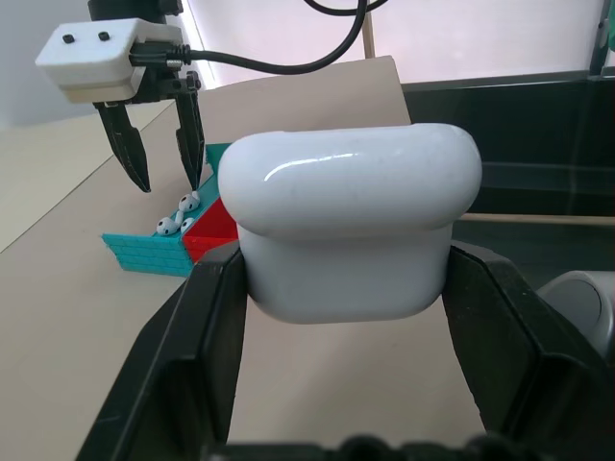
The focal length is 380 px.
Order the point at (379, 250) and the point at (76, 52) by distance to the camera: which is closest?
point at (379, 250)

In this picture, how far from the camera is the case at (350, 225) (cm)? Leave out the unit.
7.3

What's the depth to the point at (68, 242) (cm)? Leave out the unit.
32.4

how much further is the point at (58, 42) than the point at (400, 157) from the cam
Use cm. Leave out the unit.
12.3

